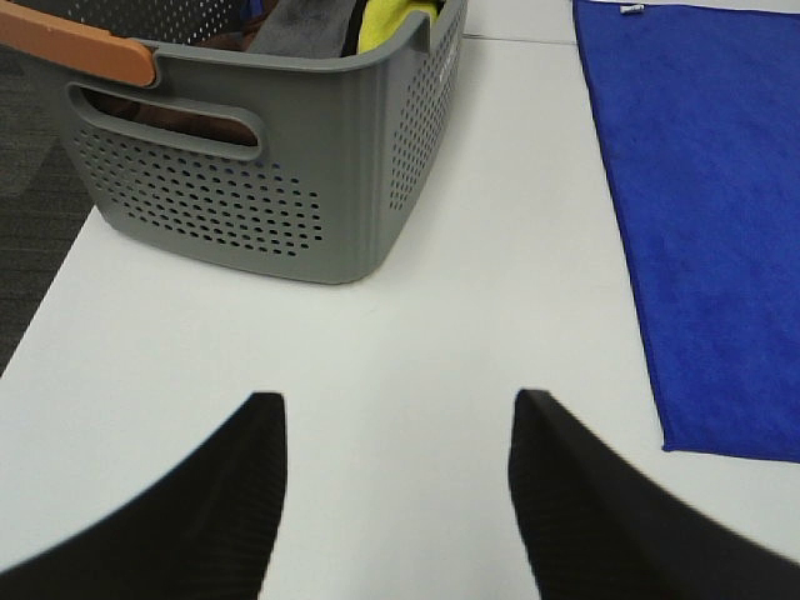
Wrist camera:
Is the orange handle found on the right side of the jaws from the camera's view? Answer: No.
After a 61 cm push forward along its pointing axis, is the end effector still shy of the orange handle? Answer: No.
